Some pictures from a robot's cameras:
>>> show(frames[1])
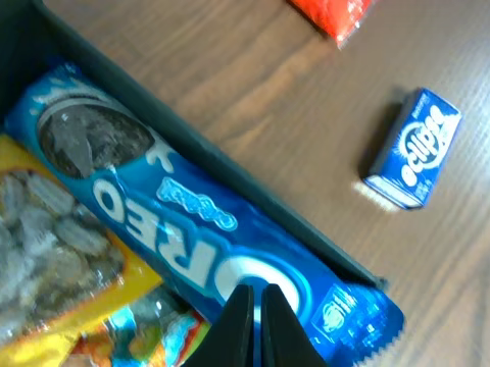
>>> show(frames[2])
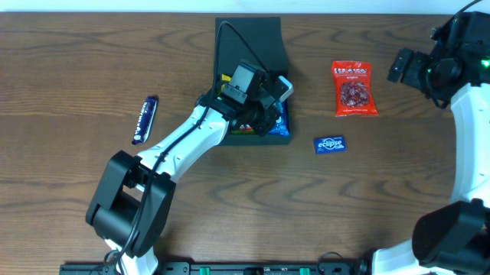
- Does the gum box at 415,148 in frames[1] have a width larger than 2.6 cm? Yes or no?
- yes
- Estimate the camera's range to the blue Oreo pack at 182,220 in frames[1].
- 12.2 cm
